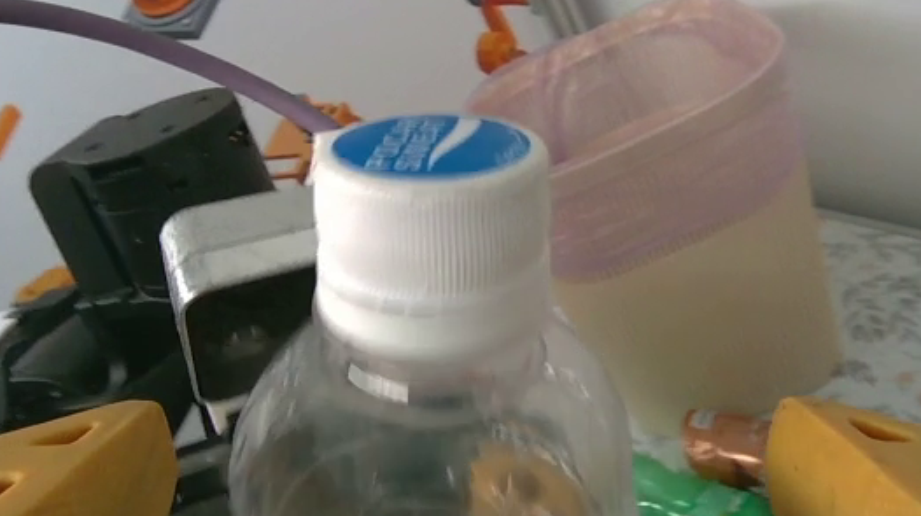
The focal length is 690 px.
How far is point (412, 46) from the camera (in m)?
0.825
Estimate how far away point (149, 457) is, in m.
0.088
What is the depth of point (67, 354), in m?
0.247
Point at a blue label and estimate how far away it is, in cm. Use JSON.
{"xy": [422, 146], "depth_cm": 8.8}
